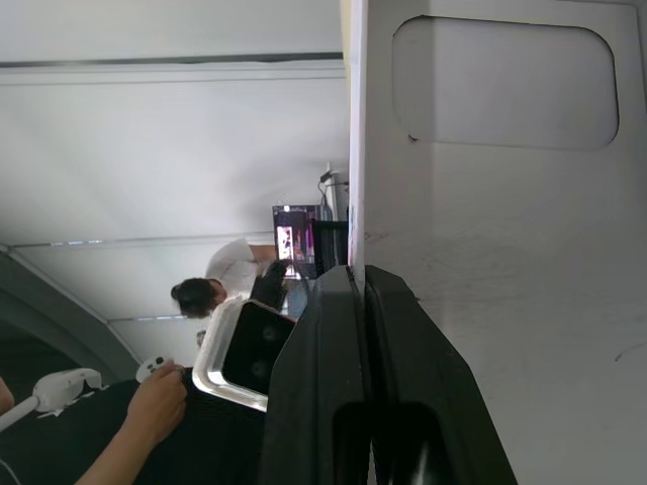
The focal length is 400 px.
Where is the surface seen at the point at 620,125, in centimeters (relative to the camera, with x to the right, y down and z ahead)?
(9.3, -3.6, 12.2)

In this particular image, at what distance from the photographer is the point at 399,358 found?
0.064m

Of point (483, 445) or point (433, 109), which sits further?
point (433, 109)

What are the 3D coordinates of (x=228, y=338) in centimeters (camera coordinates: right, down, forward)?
(-4.3, 4.6, 19.0)

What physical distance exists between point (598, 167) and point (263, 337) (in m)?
0.152

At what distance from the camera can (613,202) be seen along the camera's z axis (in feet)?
0.380

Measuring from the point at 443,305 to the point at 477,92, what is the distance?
6.7cm

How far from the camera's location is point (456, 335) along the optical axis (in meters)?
0.107

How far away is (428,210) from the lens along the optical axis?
113 mm

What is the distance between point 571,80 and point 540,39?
0.017 metres

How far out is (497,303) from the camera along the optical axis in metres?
0.113

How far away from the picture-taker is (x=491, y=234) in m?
0.117

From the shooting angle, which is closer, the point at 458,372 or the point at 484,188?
the point at 458,372

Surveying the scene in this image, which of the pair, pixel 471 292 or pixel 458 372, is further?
pixel 471 292

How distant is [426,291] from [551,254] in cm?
4.1

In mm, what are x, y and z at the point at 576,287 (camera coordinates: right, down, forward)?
(75, 13, 114)

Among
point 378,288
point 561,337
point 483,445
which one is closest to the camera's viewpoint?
point 483,445

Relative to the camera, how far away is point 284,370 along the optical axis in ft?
0.214

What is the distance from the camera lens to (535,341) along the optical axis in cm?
11.2

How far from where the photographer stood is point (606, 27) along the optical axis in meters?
0.127

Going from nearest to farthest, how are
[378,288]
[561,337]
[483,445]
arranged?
[483,445]
[378,288]
[561,337]

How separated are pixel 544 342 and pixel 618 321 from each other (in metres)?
0.021
